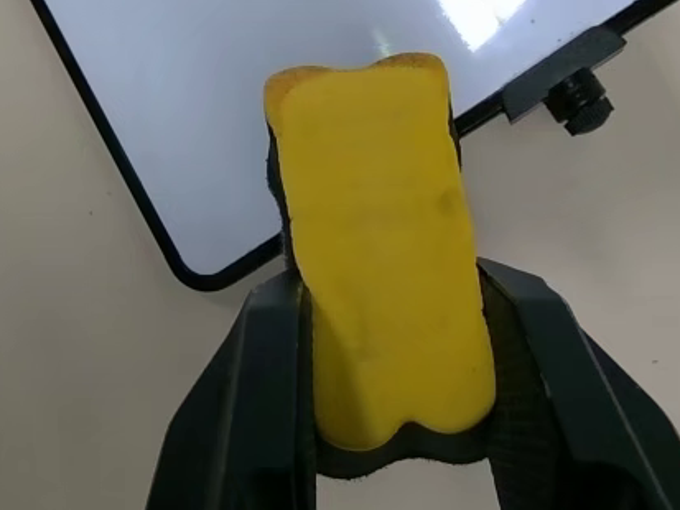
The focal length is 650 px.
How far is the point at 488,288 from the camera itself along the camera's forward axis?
88mm

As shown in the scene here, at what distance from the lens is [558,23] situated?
154mm

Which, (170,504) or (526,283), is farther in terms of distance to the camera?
(526,283)

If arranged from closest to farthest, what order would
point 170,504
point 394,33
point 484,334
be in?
point 170,504 → point 484,334 → point 394,33

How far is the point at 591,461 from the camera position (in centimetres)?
6.3

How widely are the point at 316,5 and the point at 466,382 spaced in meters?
0.122

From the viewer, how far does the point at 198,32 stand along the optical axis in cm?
17.8

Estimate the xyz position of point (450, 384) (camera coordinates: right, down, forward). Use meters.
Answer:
(0.014, 0.016, 0.081)

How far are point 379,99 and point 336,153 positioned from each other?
0.44 inches

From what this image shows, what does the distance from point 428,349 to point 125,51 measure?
145mm

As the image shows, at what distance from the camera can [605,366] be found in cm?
7.2

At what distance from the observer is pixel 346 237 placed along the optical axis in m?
0.088

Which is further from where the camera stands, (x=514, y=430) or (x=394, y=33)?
(x=394, y=33)

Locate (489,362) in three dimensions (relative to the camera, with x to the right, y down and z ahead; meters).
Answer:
(0.019, 0.014, 0.083)

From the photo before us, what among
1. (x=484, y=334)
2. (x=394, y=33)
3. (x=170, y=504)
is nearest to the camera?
(x=170, y=504)

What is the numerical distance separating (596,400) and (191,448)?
4.1 centimetres

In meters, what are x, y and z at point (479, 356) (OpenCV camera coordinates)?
(0.018, 0.013, 0.083)

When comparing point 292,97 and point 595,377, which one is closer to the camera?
point 595,377

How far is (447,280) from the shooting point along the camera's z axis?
0.281 feet

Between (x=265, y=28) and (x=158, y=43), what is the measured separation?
0.108 feet

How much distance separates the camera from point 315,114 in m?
0.096

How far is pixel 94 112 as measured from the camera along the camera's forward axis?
0.191 metres
